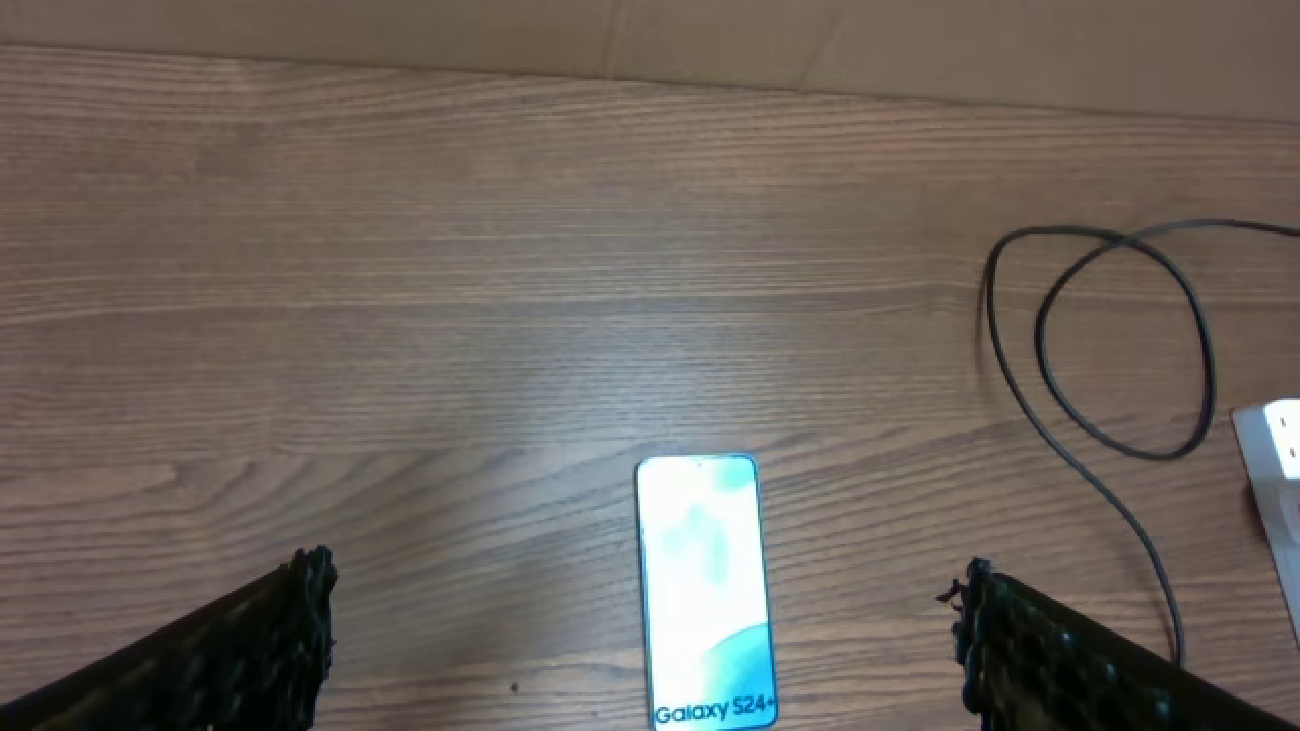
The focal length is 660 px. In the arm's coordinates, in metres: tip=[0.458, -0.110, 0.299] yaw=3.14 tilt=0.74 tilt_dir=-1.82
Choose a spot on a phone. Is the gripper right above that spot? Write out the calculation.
Phone: pixel (711, 667)
Spot straight below the gripper: (534, 553)
Offset right in the image: about 0.103 m
Offset up in the image: about -0.063 m
Image right, in the arm's axes = (cos(yaw), sin(yaw)) = (cos(3.14), sin(3.14)) = (-1.000, 0.002)
Image up, in the arm's axes = (-sin(yaw), cos(yaw)) = (-0.002, -1.000)
Move = offset right * image right + offset up * image up = 0.103 * (-1.000, 0.002) + (-0.063) * (-0.002, -1.000) = (-0.103, 0.063) m
New position = tip + move = (0.458, -0.110) + (-0.103, 0.063) = (0.355, -0.047) m
Distance to move = sqrt((-0.103)^2 + 0.063^2) = 0.121 m
Lined up (within 0.02 m)? 0.121 >= 0.02, so no
